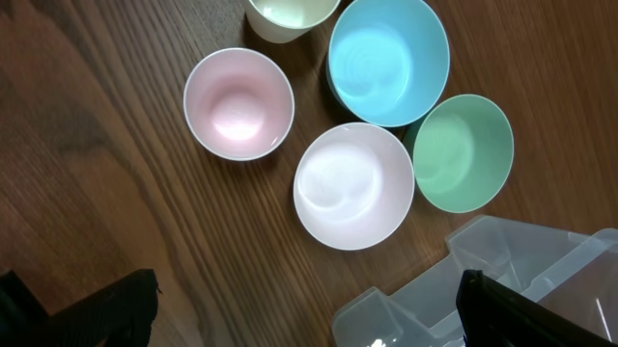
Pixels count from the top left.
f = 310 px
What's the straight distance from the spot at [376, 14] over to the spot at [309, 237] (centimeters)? 23.4 cm
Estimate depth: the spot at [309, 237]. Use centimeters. 33.3 cm
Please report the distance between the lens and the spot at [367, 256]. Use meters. 0.353 m
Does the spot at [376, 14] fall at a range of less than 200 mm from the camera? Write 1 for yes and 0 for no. 0
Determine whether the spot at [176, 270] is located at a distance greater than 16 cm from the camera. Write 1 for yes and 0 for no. 1
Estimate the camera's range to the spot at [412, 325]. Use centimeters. 27.4 cm
